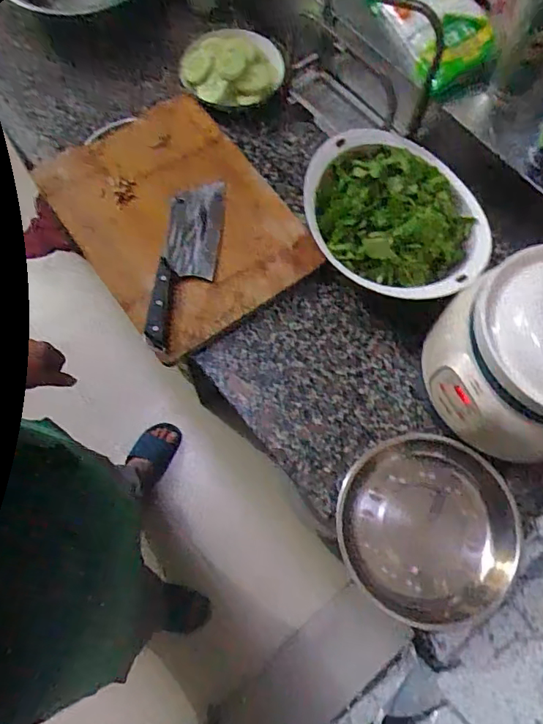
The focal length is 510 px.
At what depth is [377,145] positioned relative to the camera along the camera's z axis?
0.73 metres

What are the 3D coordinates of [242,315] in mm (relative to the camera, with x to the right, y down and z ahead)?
(-42, -67, 744)

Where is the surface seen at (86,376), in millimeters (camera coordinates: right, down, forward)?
(-503, 41, 1401)

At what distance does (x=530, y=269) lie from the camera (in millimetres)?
579

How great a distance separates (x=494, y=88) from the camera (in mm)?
718

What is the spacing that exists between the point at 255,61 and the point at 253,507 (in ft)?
3.38

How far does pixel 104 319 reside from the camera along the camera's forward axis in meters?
1.41

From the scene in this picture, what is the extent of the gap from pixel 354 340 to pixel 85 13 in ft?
2.43

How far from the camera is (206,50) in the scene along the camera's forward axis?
2.837ft

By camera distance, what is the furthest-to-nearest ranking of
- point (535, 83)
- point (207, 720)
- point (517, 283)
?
point (207, 720) > point (535, 83) > point (517, 283)

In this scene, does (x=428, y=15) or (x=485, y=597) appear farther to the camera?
(x=428, y=15)

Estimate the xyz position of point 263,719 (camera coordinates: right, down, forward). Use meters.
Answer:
(-0.019, 0.863, 1.243)

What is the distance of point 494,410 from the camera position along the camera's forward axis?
58.6 centimetres

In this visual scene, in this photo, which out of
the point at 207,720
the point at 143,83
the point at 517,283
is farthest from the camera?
the point at 207,720

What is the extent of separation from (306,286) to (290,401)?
6.95 inches

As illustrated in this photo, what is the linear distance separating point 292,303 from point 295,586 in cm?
85.7

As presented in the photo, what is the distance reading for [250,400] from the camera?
0.72 meters

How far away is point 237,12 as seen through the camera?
3.233 feet

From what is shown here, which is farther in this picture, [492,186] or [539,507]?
[492,186]

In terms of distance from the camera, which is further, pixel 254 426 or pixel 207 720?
pixel 207 720

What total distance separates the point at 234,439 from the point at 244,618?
0.46 meters

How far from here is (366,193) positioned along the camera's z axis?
2.292 ft

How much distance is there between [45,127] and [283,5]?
43.5cm
